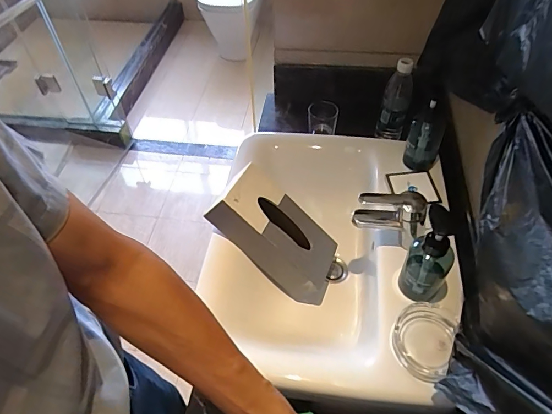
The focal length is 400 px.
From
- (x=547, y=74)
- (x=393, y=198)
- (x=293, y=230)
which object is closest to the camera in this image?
(x=547, y=74)

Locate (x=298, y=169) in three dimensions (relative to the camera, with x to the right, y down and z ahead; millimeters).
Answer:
(51, -83, 895)

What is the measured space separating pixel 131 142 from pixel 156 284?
186.0 cm

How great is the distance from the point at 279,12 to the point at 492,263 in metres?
0.888

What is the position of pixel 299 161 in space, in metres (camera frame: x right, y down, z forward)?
(0.053, -0.104, 0.899)

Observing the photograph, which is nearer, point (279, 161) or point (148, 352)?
point (148, 352)

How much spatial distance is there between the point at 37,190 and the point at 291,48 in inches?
35.87

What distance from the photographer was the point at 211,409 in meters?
0.647

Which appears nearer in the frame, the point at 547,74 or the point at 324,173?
the point at 547,74

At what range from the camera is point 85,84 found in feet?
6.320

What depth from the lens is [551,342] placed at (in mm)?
375

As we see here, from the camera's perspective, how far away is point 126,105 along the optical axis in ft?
7.491

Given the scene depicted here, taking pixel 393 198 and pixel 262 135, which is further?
pixel 262 135

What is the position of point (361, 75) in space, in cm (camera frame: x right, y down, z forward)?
(22.7, -34.9, 106.1)

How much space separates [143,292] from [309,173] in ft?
1.862

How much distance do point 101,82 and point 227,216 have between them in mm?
1488

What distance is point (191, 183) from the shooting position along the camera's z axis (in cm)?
235.9

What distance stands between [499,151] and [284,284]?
416 millimetres

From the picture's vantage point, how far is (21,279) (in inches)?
10.85

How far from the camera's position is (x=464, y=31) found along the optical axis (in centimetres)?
74.5

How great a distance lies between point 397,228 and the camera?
673 millimetres

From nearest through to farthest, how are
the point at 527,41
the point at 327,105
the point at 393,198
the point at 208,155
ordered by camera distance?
the point at 527,41 < the point at 393,198 < the point at 327,105 < the point at 208,155

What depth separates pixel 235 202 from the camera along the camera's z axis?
2.238 feet
